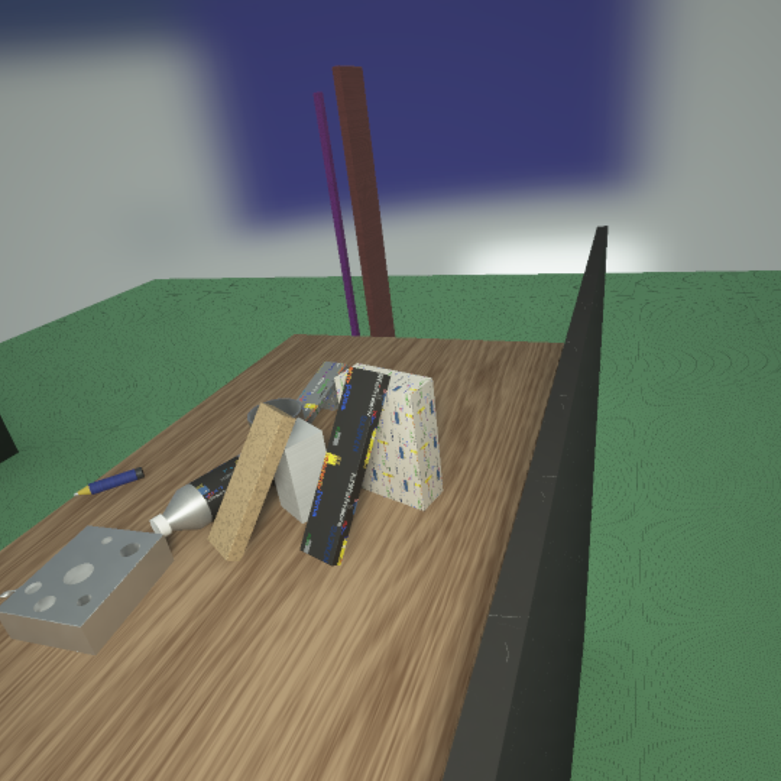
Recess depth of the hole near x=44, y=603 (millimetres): 11
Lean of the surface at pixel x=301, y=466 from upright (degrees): 0
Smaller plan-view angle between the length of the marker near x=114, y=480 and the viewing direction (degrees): 67
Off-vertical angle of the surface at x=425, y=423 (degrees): 0
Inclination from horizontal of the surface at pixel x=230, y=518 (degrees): 52
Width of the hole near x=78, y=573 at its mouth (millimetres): 33
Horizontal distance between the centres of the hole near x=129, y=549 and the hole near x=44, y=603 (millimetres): 100
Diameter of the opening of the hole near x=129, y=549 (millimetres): 24
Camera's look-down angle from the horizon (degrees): 27
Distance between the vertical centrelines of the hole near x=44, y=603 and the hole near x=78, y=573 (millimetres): 46
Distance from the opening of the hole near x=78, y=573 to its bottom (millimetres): 13
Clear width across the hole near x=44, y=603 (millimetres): 22
